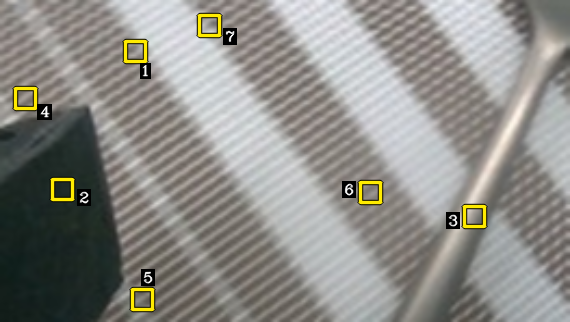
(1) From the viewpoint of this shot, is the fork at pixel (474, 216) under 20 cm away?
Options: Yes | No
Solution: Yes
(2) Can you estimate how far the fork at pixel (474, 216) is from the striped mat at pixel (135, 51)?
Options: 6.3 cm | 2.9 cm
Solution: 6.3 cm
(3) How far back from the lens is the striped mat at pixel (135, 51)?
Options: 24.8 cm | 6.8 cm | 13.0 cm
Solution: 13.0 cm
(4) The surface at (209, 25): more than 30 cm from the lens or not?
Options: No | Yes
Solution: No
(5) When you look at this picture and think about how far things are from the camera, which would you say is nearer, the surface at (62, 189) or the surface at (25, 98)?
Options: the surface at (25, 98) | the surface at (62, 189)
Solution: the surface at (62, 189)
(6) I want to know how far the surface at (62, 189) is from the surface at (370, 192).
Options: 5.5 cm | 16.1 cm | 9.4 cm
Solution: 5.5 cm
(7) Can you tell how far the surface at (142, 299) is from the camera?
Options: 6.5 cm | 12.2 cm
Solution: 12.2 cm
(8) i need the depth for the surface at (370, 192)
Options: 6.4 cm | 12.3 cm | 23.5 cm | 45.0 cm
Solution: 12.3 cm
